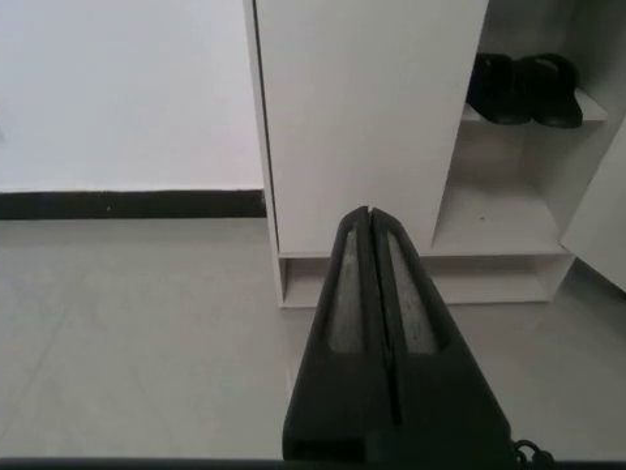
Give me the range from the camera to the point at x=251, y=406. Answer: The point at x=251, y=406 sits about 56.5 cm away.
Estimate the camera's range to the point at x=300, y=332. Answer: Estimated at 65.1 cm.
Can you tell if the point at x=146, y=45 is more than 30 cm away from the camera? Return a boolean. Answer: true
Tell me how far into the scene the point at x=507, y=210 sits, measured from the camera. Answer: Looks like 66.5 cm.
From the camera's point of view, is the point at x=565, y=52 more than 34 cm away? Return a boolean. Answer: true
how far away is the point at x=176, y=325 from the camera in this shot Answer: Maybe 66.2 cm.
How much distance separates the camera from the point at x=513, y=42? Answer: Depth: 63.2 cm.
